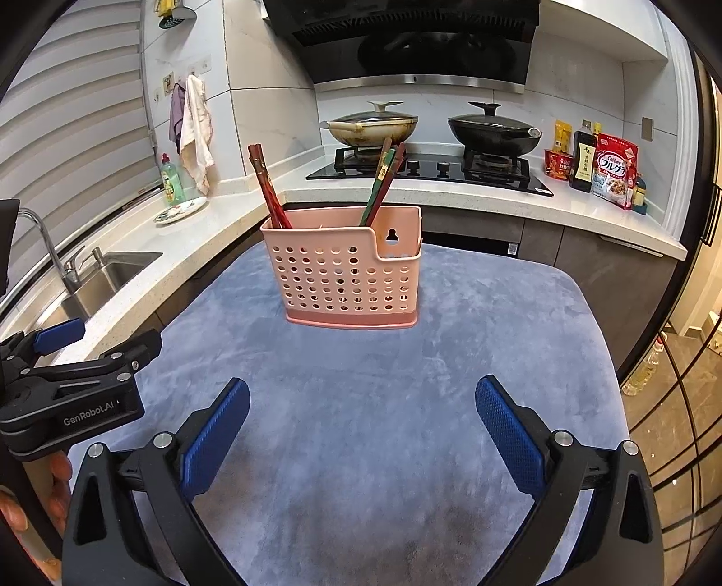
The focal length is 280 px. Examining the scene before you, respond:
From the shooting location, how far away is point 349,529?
0.184 meters

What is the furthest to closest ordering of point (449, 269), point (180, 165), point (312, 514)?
1. point (180, 165)
2. point (449, 269)
3. point (312, 514)

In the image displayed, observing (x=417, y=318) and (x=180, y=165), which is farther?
(x=180, y=165)

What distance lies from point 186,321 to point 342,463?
350mm

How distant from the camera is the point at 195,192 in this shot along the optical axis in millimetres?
847

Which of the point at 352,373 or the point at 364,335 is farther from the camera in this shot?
the point at 364,335

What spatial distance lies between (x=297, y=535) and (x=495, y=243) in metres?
0.752

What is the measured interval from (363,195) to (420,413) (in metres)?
0.593

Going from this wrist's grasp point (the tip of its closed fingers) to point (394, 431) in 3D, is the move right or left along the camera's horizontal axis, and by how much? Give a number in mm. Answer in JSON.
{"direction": "right", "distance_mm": 30}

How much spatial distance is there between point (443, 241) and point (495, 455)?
2.006 ft

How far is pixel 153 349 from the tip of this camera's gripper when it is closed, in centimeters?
12.9

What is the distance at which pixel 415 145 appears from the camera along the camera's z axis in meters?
1.076

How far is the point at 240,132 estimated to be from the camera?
691mm

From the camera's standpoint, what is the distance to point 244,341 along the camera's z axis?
36.8 cm

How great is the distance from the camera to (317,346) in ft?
1.170

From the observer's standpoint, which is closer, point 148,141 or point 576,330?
point 576,330

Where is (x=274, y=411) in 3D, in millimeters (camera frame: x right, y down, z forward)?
(-98, 120, 281)

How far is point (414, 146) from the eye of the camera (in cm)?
107.8

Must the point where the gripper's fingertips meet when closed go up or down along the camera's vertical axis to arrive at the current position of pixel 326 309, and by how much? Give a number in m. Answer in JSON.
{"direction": "up", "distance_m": 0.027}

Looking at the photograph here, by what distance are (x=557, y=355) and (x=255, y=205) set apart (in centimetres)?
73.9

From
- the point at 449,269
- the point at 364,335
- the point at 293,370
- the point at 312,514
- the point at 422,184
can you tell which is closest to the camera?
the point at 312,514

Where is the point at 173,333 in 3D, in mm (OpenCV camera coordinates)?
(-316, 50, 387)

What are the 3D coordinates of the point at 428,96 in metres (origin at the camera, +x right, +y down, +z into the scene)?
(0.278, -0.872, 0.921)

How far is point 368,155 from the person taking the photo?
90.1cm

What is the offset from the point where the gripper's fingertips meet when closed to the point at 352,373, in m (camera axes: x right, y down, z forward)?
(-0.014, 0.046, 0.190)

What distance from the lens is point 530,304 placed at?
38.4cm

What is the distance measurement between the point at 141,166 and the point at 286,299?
998 mm
